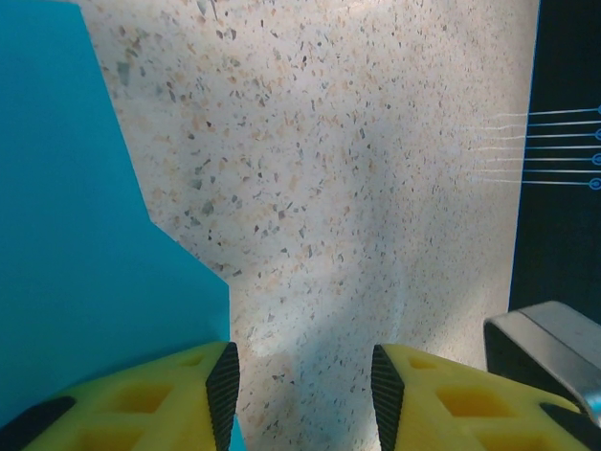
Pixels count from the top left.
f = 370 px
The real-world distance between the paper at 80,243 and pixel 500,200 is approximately 45 cm.
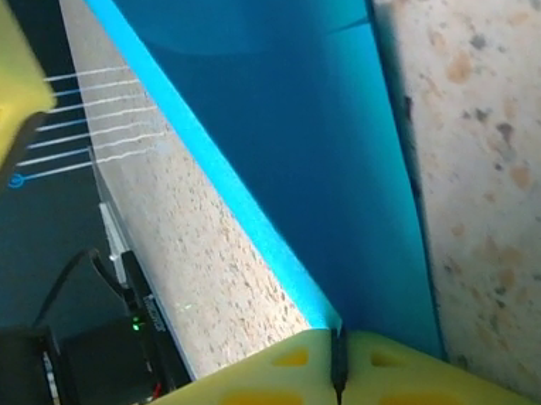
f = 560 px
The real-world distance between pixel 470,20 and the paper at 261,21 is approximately 3 cm.
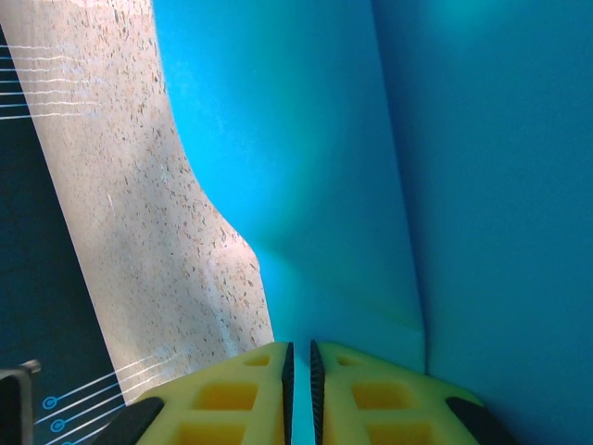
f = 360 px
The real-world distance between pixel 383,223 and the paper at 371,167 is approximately 1 cm.
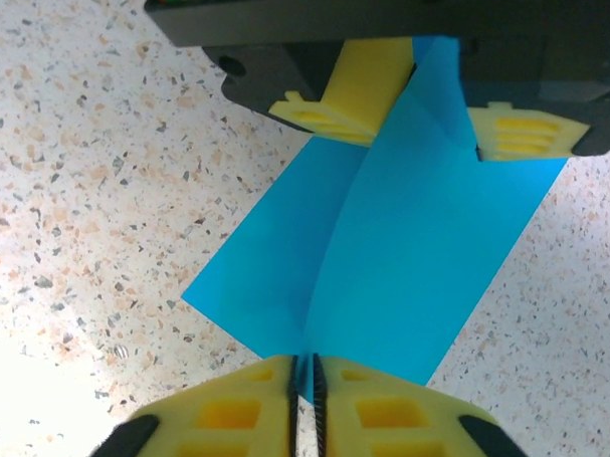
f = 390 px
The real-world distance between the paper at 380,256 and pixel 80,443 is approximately 11 cm.
